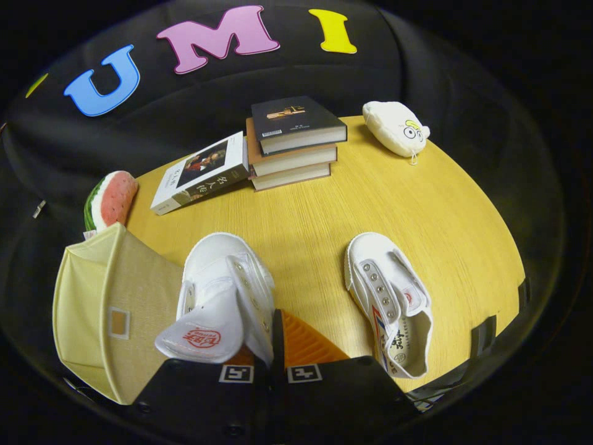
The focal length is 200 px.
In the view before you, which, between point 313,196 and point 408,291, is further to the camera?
point 313,196

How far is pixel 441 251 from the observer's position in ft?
0.90

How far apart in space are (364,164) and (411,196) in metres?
0.14

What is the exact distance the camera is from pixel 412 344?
17.2cm

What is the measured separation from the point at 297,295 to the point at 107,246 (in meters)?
0.29

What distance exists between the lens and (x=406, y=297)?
0.608ft

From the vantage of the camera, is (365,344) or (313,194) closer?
(365,344)

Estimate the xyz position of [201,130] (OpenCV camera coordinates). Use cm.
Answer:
(-32.4, -38.2, 59.6)

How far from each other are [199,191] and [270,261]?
234 millimetres

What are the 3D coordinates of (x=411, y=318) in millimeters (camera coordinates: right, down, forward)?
(144, 129, 191)

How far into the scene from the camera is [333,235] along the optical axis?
0.33 meters

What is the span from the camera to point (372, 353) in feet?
0.66

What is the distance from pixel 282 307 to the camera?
0.27m

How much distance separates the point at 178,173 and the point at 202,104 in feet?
1.07

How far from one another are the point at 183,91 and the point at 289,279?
2.307 ft

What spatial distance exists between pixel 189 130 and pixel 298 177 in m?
0.49

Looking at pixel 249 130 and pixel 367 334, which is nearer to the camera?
pixel 367 334

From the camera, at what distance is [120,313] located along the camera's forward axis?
127 mm

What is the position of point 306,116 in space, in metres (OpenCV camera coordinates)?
(0.027, -0.258, 0.377)

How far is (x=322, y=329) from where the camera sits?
0.24 metres

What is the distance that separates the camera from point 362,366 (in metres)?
0.06

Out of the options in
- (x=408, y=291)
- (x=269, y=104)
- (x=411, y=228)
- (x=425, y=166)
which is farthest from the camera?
(x=269, y=104)

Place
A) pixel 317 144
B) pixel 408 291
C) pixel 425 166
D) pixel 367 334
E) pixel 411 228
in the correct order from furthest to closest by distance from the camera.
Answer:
1. pixel 425 166
2. pixel 317 144
3. pixel 411 228
4. pixel 367 334
5. pixel 408 291
